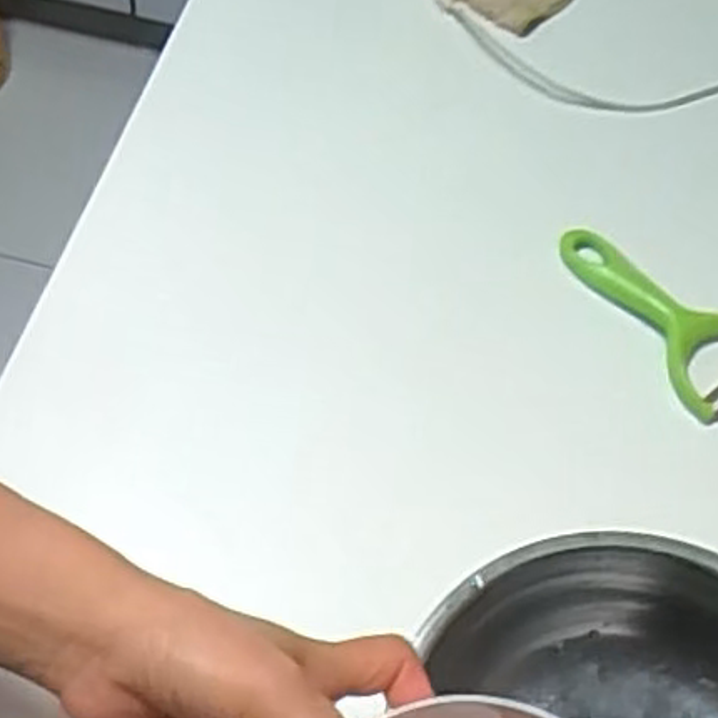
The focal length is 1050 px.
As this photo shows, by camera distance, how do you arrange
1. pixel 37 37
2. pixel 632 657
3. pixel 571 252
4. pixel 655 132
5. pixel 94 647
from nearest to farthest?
pixel 94 647
pixel 632 657
pixel 571 252
pixel 655 132
pixel 37 37

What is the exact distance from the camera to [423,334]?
1.022 m

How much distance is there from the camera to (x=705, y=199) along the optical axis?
79.8 cm

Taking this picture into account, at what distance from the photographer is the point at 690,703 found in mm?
487

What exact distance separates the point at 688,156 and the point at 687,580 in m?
0.390

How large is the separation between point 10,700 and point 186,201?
731 mm

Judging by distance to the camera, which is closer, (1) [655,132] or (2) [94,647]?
(2) [94,647]

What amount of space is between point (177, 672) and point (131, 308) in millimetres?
993

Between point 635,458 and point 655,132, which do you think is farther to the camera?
point 635,458

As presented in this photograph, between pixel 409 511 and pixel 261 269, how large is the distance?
0.303m

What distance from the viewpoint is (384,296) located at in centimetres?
101.5

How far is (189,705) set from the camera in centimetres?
32.6

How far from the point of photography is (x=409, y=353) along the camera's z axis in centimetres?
104.1

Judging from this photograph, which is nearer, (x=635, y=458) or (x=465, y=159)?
(x=465, y=159)

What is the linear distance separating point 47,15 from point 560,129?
4.011 ft

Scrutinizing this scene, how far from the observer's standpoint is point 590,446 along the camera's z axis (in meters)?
1.049

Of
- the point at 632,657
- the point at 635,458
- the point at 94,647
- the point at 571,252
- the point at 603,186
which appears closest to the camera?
the point at 94,647

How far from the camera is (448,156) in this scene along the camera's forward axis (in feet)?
2.814

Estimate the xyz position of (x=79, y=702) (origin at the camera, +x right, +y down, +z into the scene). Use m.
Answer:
(-0.090, 0.110, 0.336)

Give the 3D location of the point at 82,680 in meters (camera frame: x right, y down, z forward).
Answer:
(-0.088, 0.102, 0.333)

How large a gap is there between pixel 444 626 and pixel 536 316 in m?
0.530

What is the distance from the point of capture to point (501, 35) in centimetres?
73.5

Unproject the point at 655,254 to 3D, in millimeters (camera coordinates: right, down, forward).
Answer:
(237, -85, 858)
